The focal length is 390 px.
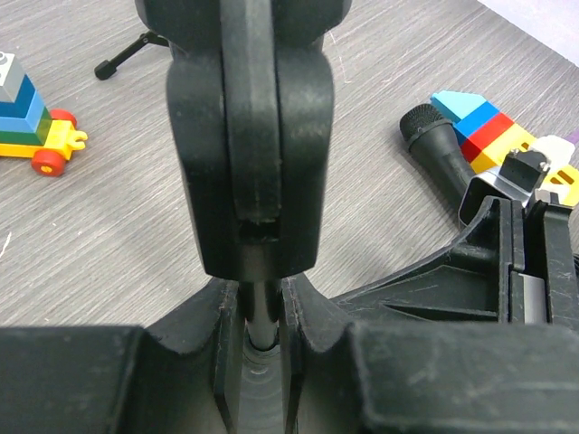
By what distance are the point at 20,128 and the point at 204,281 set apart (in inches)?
7.99

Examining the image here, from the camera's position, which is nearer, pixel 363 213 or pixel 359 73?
pixel 363 213

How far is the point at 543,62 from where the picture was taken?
53.7cm

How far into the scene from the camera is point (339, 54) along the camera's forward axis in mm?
487

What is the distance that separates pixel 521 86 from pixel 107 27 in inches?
20.42

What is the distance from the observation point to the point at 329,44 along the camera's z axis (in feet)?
1.617

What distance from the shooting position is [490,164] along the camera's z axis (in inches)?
15.97

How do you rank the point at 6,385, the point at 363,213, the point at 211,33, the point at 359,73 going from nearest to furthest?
1. the point at 6,385
2. the point at 211,33
3. the point at 363,213
4. the point at 359,73

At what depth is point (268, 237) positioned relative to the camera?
7.5 cm

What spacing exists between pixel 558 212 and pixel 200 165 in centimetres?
18.7

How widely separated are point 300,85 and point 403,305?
134 mm

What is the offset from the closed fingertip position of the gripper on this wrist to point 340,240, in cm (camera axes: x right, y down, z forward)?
(5.9, 0.3, 22.3)

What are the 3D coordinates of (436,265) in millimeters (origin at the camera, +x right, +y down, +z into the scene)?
(70, 23, 190)

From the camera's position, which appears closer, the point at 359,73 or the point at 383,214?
the point at 383,214

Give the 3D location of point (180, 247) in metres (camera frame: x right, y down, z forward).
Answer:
(-0.098, 0.027, 0.344)

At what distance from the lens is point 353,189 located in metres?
0.399

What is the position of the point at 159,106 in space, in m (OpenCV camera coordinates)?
(-0.140, -0.119, 0.412)

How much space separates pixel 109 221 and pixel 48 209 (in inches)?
2.25

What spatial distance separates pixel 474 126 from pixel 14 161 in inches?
18.20

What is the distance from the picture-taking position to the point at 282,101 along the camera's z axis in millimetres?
61

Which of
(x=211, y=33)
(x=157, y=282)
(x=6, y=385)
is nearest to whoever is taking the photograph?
(x=6, y=385)

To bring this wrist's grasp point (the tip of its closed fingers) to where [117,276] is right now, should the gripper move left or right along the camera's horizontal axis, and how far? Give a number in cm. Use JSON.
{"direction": "left", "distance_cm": 13.5}

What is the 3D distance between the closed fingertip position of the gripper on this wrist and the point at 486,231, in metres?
0.122

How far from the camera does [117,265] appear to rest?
32.8 centimetres

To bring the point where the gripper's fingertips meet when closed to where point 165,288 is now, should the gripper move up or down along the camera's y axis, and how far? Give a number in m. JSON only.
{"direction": "down", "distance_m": 0.042}

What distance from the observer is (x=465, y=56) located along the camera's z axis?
52.0 cm

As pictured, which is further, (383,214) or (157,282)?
(383,214)
